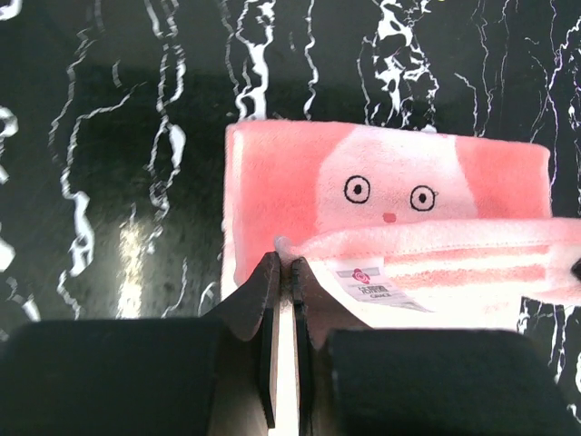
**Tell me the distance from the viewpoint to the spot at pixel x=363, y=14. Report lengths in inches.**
9.9

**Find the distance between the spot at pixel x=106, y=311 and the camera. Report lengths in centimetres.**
23.0

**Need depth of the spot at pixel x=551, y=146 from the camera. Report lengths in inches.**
11.4

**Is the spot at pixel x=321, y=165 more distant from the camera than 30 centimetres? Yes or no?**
no

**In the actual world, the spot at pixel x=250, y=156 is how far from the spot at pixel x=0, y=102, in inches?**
6.0

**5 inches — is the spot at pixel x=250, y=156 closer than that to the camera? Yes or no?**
no

